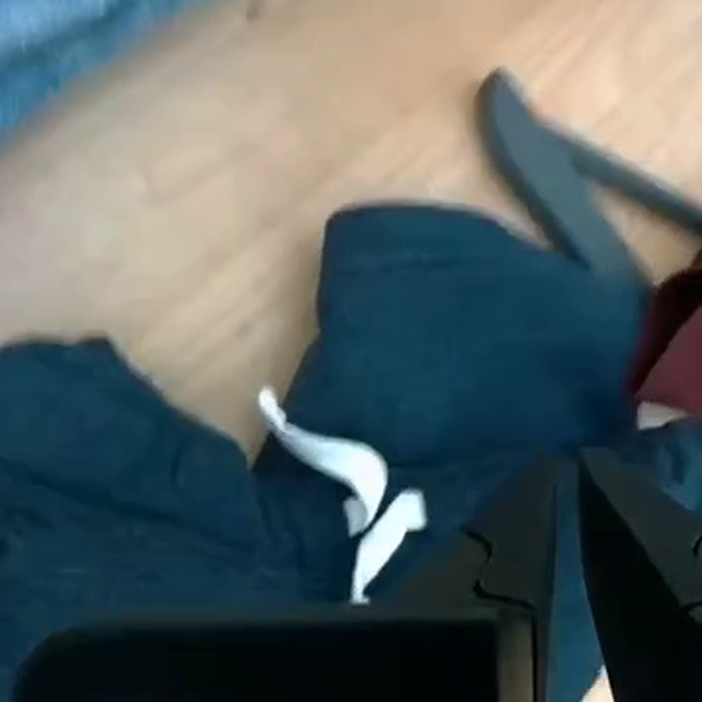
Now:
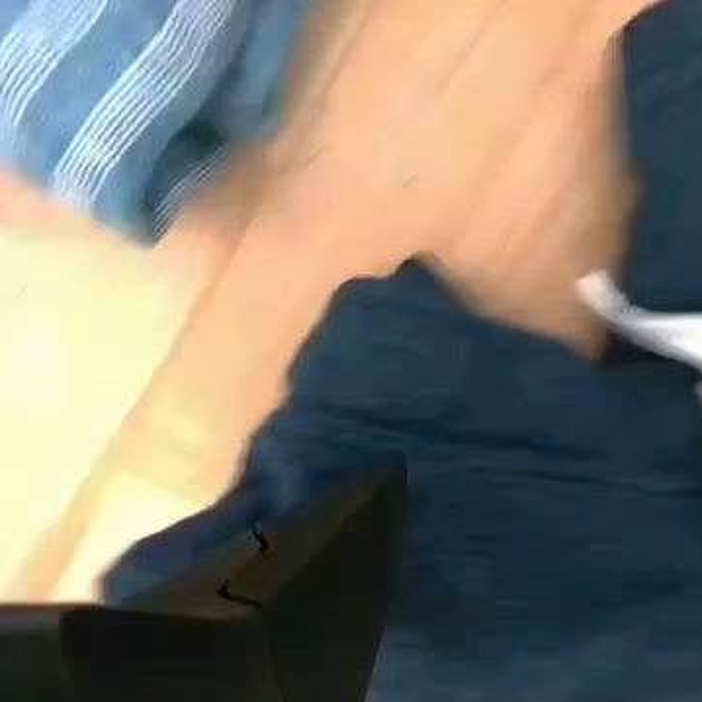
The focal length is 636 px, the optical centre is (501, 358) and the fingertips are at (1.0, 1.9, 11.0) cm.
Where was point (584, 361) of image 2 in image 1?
[244, 462]
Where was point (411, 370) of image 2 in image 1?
[88, 437]
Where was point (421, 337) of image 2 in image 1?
[105, 409]
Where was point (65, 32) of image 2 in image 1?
out of view
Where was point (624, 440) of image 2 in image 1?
[265, 535]
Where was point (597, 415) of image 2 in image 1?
[249, 511]
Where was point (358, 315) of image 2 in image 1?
[42, 373]
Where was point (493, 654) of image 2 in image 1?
out of view
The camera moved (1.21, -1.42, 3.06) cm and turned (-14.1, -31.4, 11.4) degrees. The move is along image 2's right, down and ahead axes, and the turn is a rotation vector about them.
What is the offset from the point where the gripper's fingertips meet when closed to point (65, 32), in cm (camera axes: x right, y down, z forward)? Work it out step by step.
Match in image 1: out of view, so can't triangulate
Depth ≈ 10.8 cm
Right of the camera = (x - centre x) * depth / focal length = (65 - 501) * 10.8 / 636 = -7.4 cm
Down from the camera = (y - centre y) * depth / focal length = (32 - 358) * 10.8 / 636 = -5.5 cm
Offset = (right, down, depth) - fingertips = (-7.4, -5.5, 10.8) - (1.0, 1.9, 11.0) = (-8.4, -7.4, -0.2) cm
If I closed now, would that point be between the fingertips? no
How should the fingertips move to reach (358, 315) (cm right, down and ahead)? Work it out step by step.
Match in image 1: (42, 373)
Lens distortion: small
With the camera's turn undone = (42, 373) rotated by (14.1, 31.4, -11.4) degrees = (444, 267)
Disparity in x = 444 - 358 = 86 px
Pixels from centre = 444 - 501 = -57 px
Depth = (focal length * move right - pixels from centre * move ahead) / disparity = (636 * 1.21 - (-57) * 3.06) / 86 = (769.56 - (-174.42)) / 86 = 943.98 / 86 = 11.0 cm
Right of the camera = (x - centre x) * depth / focal length = (358 - 501) * 11.0 / 636 = -2.5 cm
Down from the camera = (y - centre y) * depth / focal length = (315 - 358) * 11.0 / 636 = -0.7 cm
Offset = (right, down, depth) - fingertips = (-2.5, -0.7, 11.0) - (1.0, 1.9, 11.0) = (-3.5, -2.6, 0.0) cm
If I closed now, would that point be between the fingertips? no
